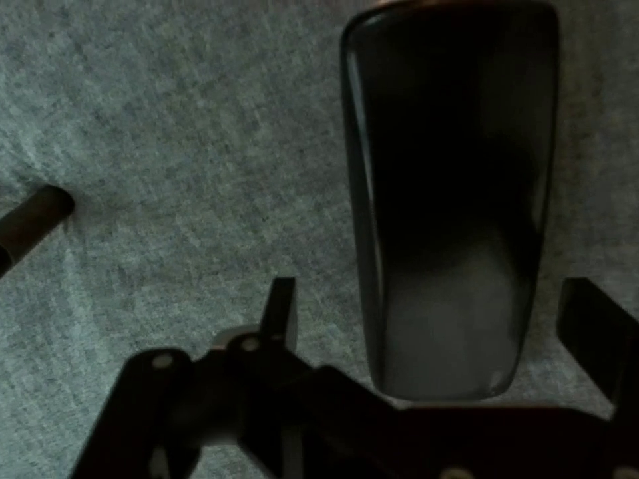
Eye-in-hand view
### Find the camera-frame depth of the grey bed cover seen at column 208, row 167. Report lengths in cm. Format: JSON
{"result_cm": 19.7}

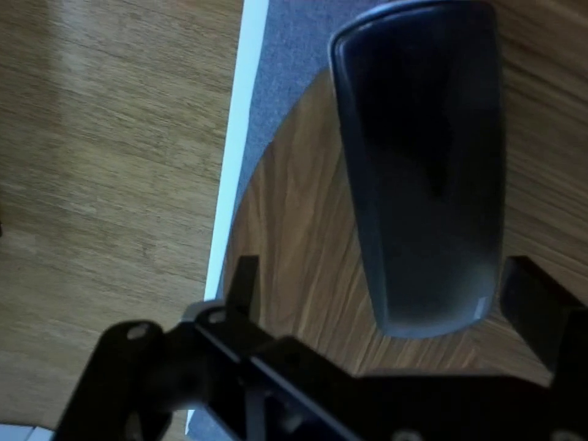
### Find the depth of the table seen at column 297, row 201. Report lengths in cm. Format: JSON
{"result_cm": 23.6}

